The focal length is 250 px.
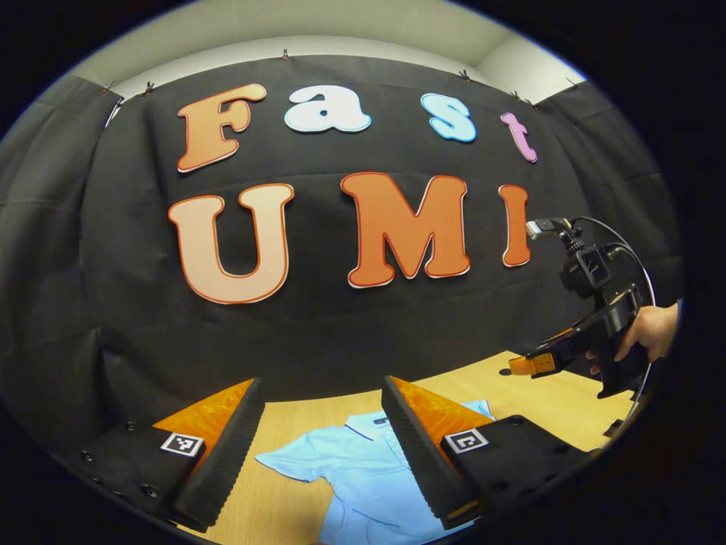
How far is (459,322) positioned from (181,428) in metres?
0.783

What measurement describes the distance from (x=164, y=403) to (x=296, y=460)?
0.526m

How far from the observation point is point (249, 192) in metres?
0.552

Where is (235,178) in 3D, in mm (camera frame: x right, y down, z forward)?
(-331, -296, 541)

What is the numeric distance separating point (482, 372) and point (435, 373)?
16.8cm

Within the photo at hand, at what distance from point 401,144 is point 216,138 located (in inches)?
21.28

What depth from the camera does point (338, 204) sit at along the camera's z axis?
609 mm

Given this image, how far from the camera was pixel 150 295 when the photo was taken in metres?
0.494

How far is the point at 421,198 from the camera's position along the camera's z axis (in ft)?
2.123

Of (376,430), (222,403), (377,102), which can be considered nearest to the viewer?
(222,403)

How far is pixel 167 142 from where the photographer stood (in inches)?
18.29

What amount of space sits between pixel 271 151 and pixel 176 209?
0.329 m

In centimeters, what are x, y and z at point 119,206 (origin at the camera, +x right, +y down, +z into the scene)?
(-71.7, -24.4, 41.8)

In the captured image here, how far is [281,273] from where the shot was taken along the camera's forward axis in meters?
0.588

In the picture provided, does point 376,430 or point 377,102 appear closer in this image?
point 376,430

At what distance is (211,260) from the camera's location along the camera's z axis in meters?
0.546

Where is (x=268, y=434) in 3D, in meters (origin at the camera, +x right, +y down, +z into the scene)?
(-0.216, 0.469, 0.450)

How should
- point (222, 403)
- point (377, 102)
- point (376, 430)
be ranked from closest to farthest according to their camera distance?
1. point (222, 403)
2. point (376, 430)
3. point (377, 102)

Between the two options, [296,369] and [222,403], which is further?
[296,369]

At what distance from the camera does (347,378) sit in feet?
2.224

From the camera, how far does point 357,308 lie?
0.662m

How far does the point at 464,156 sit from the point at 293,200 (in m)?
0.581
